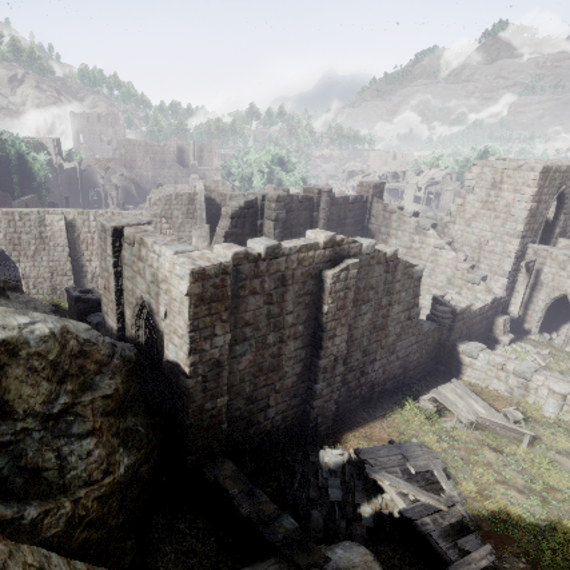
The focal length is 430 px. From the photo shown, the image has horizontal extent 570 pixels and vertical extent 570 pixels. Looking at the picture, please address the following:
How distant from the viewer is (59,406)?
7.84 m

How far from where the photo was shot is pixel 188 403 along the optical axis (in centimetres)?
1112

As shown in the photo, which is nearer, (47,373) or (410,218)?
(47,373)

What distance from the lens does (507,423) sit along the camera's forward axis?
16.5 m

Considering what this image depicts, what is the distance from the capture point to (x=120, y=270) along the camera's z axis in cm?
1361

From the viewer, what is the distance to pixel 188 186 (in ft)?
228

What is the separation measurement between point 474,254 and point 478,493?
1964 cm

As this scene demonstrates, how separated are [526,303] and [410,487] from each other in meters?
20.9

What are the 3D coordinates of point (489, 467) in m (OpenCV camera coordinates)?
(6.88, 6.28, 14.88)

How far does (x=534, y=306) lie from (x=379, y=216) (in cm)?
1102

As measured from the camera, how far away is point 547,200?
28.0m

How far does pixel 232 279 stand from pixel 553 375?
49.6 ft

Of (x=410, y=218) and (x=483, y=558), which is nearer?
(x=483, y=558)

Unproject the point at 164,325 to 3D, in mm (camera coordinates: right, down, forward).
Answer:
(-3292, 1107, 11276)

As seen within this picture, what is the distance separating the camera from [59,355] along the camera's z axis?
319 inches

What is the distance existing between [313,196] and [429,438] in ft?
49.9

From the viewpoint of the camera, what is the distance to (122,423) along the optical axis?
9436 mm

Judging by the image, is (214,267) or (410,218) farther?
(410,218)

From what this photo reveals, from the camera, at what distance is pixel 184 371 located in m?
10.9

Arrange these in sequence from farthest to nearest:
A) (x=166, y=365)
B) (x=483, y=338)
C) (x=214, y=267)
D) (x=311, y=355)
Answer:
1. (x=483, y=338)
2. (x=311, y=355)
3. (x=166, y=365)
4. (x=214, y=267)

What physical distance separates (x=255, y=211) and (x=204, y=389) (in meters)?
13.8

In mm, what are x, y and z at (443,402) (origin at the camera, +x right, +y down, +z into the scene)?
(6357, 4836, 17775)

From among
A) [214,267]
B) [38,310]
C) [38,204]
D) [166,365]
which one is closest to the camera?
[214,267]
